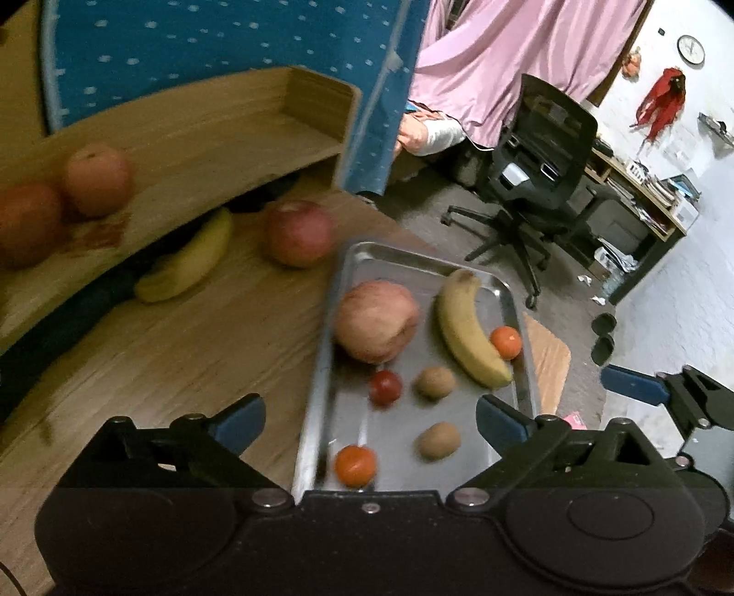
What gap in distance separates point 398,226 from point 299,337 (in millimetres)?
196

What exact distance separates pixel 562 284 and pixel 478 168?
2.801ft

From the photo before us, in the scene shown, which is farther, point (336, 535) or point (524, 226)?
point (524, 226)

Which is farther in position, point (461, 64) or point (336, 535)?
point (461, 64)

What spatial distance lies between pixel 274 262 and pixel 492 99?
1935 millimetres

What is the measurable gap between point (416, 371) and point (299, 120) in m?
0.323

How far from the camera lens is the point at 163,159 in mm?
259

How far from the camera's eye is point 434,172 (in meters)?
2.036

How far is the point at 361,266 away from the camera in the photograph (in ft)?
1.103

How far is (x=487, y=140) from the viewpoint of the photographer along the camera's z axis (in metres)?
1.694

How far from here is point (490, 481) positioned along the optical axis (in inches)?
2.59

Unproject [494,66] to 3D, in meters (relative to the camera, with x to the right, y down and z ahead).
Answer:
(0.722, -1.465, 1.506)

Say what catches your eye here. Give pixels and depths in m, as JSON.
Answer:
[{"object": "wooden counter", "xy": [152, 349], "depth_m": 0.230}]

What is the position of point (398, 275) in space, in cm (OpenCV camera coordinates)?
(2.9, -4.3, 34.5)

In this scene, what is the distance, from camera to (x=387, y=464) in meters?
0.231

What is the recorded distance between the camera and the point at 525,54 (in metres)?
1.347

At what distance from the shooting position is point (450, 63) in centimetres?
157.5

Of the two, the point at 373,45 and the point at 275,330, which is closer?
the point at 275,330
